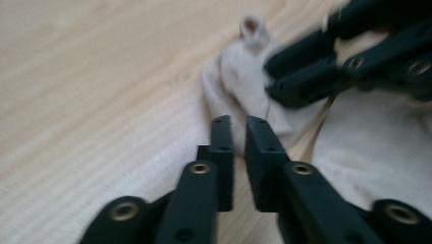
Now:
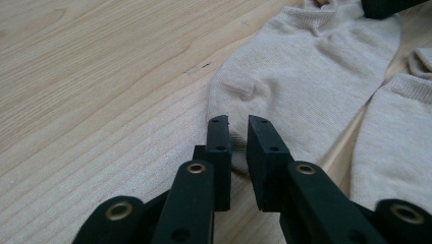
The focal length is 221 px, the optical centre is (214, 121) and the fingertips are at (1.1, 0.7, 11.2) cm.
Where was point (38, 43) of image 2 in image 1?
[27, 58]
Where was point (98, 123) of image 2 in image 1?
[86, 132]
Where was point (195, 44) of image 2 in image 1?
[176, 56]
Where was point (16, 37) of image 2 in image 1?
[6, 53]
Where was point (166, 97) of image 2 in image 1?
[150, 106]
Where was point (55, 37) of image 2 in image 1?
[44, 52]
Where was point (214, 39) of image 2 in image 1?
[194, 51]
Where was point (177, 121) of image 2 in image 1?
[161, 128]
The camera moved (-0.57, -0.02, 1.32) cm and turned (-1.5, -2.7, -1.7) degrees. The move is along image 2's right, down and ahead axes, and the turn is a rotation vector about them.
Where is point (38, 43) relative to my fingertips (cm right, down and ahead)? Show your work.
Match in image 1: (27, 58)
Lens distortion: small
Corrected for the turn = (27, 58) rotated by (1.5, 2.7, 1.7) degrees = (45, 49)
Shift in x = 45 - 38 = 7 px, too small to triangulate
Depth ≈ 14.8 cm
Right of the camera ≈ -12.0 cm
Down from the camera ≈ -5.3 cm
From the fingertips = (right, down, depth) - fingertips = (-12.0, -5.3, 14.8) - (1.1, 0.7, 11.2) = (-13.1, -6.0, 3.6) cm
If I closed now, would that point be between the fingertips? no
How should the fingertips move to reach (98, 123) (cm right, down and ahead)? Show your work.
Match in image 1: (86, 132)
Lens distortion: small
Corrected for the turn = (86, 132) rotated by (1.5, 2.7, 1.7) degrees = (99, 122)
Shift in x = 99 - 98 = 1 px, too small to triangulate
Depth ≈ 12.0 cm
Right of the camera = (x - centre x) * depth / focal length = (98 - 214) * 12.0 / 221 = -6.3 cm
Down from the camera = (y - centre y) * depth / focal length = (123 - 121) * 12.0 / 221 = 0.1 cm
From the fingertips = (right, down, depth) - fingertips = (-6.3, 0.1, 12.0) - (1.1, 0.7, 11.2) = (-7.4, -0.6, 0.8) cm
If I closed now, would that point be between the fingertips? no
